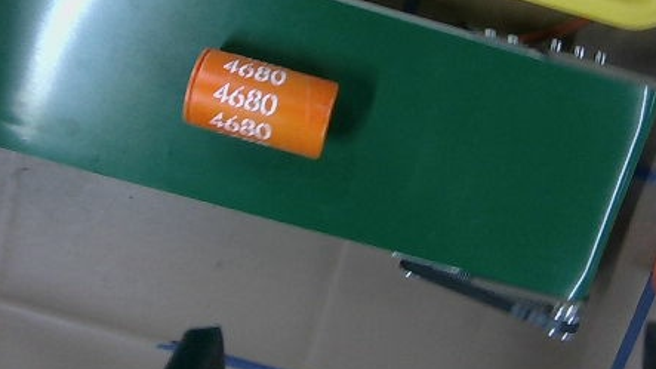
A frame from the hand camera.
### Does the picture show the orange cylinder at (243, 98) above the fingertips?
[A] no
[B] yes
B

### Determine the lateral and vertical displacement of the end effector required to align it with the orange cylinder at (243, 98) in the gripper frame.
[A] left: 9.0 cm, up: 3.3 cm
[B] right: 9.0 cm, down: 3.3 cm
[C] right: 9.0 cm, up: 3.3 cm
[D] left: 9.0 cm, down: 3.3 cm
A

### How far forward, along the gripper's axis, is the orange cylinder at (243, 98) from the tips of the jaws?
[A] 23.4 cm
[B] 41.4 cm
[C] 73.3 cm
A

